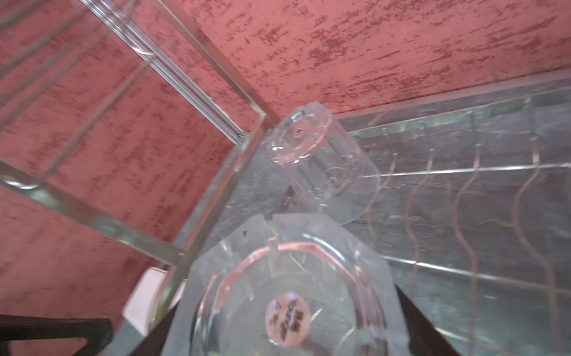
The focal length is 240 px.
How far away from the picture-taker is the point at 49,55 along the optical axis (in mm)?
485

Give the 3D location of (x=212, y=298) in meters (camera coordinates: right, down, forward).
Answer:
(-0.021, 0.033, 0.074)

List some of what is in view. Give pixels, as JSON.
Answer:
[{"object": "clear tumbler", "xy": [285, 305]}]

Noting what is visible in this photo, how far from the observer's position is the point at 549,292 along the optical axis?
166 millimetres

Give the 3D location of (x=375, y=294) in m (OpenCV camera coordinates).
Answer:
(0.023, 0.028, 0.063)

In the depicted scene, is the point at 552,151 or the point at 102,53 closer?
the point at 552,151

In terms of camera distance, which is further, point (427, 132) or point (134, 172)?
point (134, 172)

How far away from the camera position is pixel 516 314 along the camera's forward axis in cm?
17.1

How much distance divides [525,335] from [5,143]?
2.495ft

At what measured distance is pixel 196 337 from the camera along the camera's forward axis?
71 mm

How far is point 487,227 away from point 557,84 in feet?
0.522

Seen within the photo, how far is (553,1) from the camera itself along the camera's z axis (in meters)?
0.208

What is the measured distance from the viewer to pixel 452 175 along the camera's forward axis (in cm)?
24.8

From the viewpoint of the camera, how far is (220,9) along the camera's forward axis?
0.388 metres

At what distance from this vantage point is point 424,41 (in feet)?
0.940

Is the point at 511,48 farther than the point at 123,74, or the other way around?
the point at 123,74

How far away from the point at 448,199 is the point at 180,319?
0.831ft

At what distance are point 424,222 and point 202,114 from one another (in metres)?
0.632
